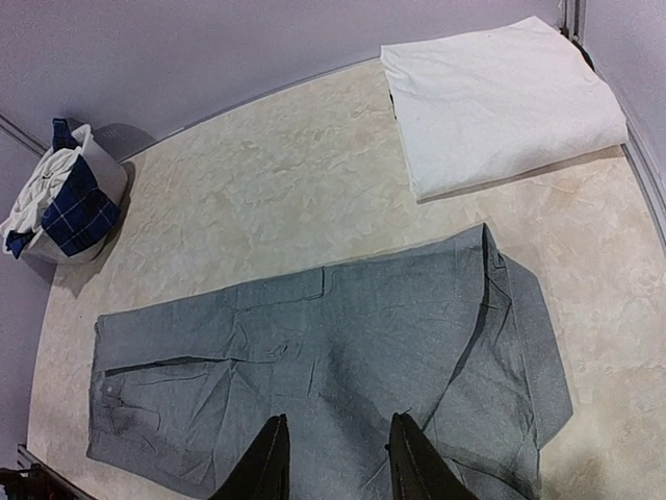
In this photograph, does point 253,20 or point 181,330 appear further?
point 253,20

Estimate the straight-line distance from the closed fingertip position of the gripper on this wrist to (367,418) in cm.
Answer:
22.4

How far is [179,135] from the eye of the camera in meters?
0.66

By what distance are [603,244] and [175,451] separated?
20.85 inches

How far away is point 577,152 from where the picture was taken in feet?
1.01

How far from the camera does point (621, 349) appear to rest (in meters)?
0.24

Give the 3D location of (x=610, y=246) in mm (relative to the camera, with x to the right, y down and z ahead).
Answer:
(272, -3, 279)

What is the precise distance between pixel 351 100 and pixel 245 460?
50.5 cm

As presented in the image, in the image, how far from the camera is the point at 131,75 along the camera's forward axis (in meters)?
0.55

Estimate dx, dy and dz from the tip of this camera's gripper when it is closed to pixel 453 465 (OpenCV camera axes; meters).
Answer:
(0.096, 0.124, 0.150)

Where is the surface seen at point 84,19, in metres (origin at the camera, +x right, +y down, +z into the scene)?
(-0.433, -0.397, 0.418)

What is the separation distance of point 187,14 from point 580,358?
68.3 centimetres

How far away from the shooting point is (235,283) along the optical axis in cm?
43.6

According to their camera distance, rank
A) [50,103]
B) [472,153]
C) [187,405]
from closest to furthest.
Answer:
[472,153] → [187,405] → [50,103]

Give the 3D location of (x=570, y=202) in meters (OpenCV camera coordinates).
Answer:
(0.246, -0.048, 0.313)

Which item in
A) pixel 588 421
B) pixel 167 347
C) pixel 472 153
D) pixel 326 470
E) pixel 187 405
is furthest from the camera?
pixel 167 347

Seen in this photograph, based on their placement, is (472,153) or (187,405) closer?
(472,153)

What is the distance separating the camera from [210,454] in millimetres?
340

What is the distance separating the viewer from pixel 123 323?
1.576 feet

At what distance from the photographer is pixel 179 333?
16.89 inches

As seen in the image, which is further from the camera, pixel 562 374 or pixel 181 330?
pixel 181 330

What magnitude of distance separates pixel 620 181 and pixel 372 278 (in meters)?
0.30

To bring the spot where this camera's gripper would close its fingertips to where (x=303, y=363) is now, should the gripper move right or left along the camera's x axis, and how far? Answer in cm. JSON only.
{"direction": "left", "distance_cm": 3.2}

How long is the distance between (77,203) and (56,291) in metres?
0.29

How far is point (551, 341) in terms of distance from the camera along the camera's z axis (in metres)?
0.26

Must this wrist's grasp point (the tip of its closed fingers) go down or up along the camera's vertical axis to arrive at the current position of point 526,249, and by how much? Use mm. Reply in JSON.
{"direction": "up", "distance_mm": 52}

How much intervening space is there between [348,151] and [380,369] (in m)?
0.28
